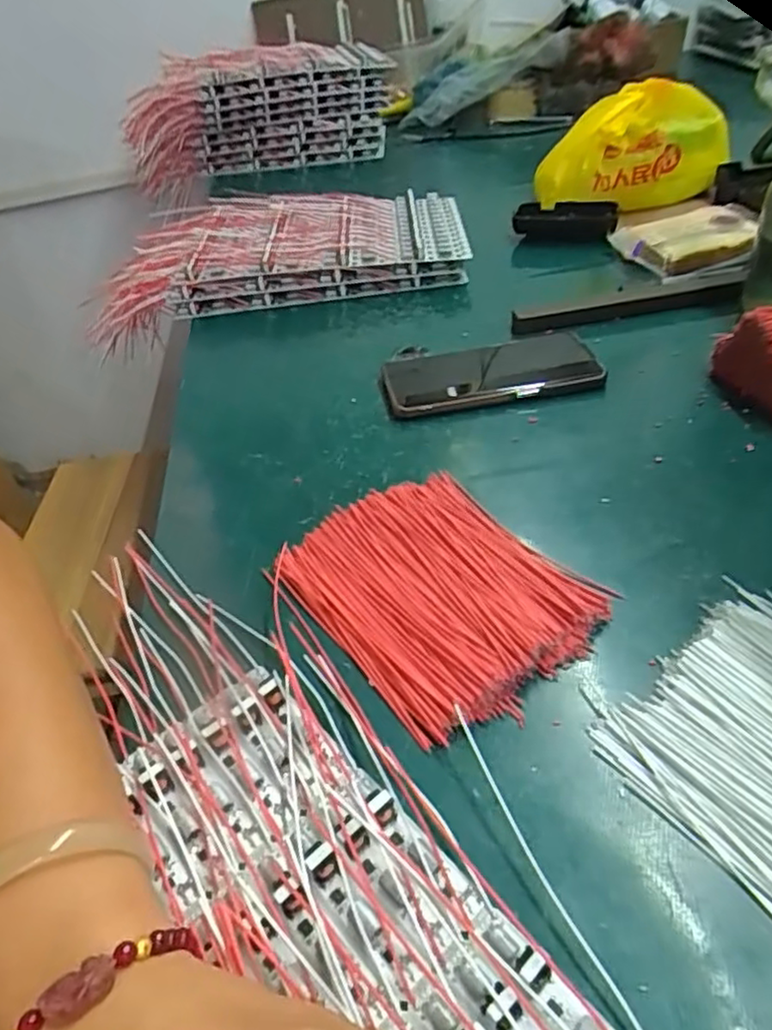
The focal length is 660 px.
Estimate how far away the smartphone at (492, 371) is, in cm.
52.9
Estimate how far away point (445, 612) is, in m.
0.35
